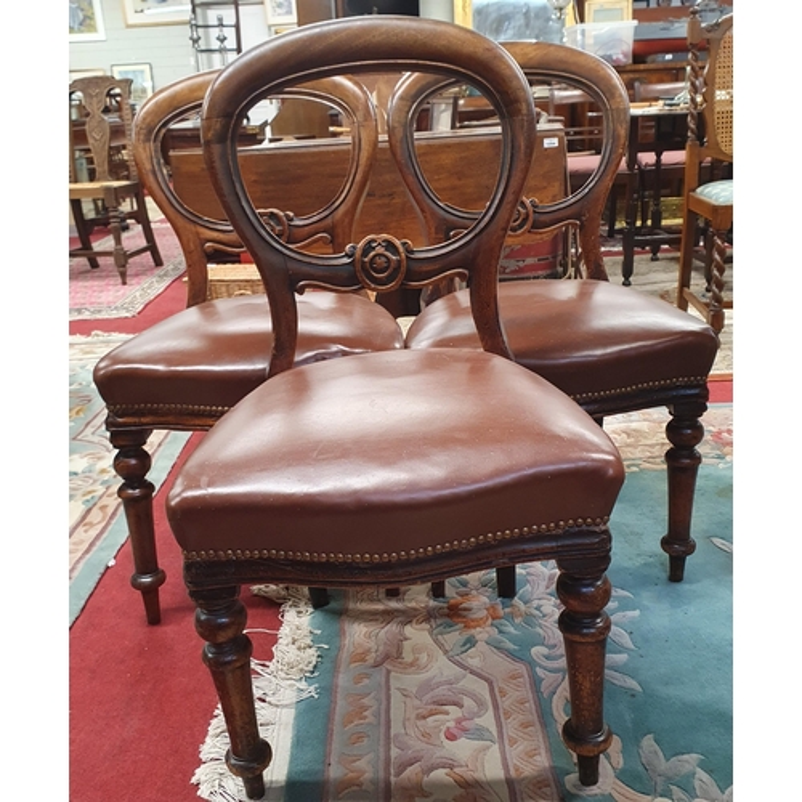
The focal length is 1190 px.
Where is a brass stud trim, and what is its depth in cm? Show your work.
Position in the image: (398, 557)
Edges: (186, 560), (607, 522)
Size in pixels = √((607 − 186)² + (560 − 522)²) = 423 px
Physical size ≈ 43.6 cm
Depth = focal length × physical size / size in pixels = 1190 × 43.6 / 423 = 122.7 cm
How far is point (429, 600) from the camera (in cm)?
181.3
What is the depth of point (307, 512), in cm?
119.4
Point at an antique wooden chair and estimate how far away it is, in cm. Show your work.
Position in the image: (392, 413)
Edges: (263, 791), (366, 21)
Size in pixels = √((366 − 263)² + (791 − 21)²) = 777 px
Physical size ≈ 81.8 cm
Depth = focal length × physical size / size in pixels = 1190 × 81.8 / 777 = 125.3 cm
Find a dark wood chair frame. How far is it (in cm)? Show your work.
Position in the image: (387, 273)
Edges: (259, 793), (368, 16)
Size in pixels = √((368 − 259)² + (793 − 16)²) = 785 px
Physical size ≈ 89.9 cm
Depth = focal length × physical size / size in pixels = 1190 × 89.9 / 785 = 136.3 cm
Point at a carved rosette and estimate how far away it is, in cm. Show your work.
Position in the image: (380, 262)
Edges: (361, 283), (403, 239)
Size in pixels = √((403 − 361)² + (283 − 239)²) = 61 px
Physical size ≈ 7.3 cm
Depth = focal length × physical size / size in pixels = 1190 × 7.3 / 61 = 142.4 cm
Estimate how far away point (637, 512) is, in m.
2.03
